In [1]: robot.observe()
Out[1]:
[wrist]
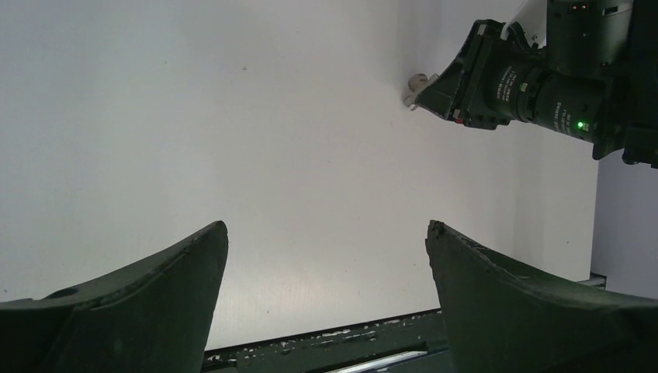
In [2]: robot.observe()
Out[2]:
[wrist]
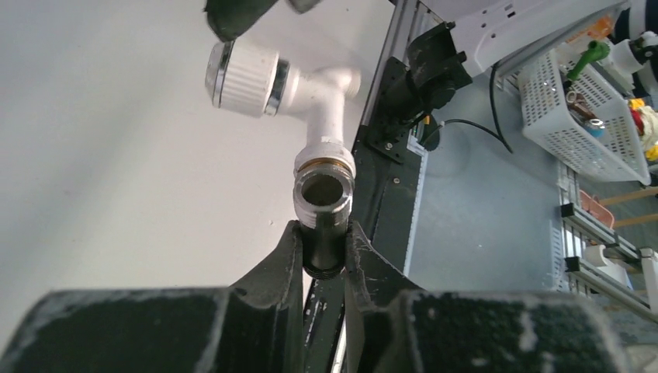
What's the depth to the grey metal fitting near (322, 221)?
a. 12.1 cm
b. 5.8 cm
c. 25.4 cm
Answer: a. 12.1 cm
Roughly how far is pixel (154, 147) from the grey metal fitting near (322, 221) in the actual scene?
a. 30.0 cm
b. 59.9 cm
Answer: a. 30.0 cm
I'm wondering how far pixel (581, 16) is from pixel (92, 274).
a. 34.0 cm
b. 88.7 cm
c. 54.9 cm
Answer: c. 54.9 cm
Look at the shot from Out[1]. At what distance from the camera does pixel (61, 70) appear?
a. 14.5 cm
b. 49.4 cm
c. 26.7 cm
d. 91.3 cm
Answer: c. 26.7 cm
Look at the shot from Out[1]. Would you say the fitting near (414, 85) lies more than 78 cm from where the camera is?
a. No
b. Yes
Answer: a. No
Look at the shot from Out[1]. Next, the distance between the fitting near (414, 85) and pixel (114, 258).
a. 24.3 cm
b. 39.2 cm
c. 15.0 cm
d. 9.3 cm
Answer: b. 39.2 cm
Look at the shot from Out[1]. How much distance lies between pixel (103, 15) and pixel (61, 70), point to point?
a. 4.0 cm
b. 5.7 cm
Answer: b. 5.7 cm
